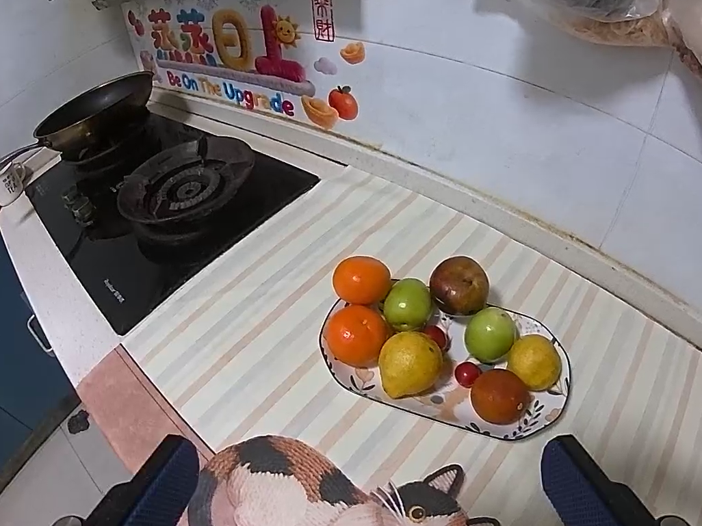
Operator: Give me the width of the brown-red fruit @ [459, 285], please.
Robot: Roughly 6 cm.
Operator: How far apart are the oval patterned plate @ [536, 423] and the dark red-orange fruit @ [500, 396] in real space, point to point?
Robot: Roughly 6 cm.
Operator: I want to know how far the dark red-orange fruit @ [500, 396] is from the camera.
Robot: Roughly 37 cm.
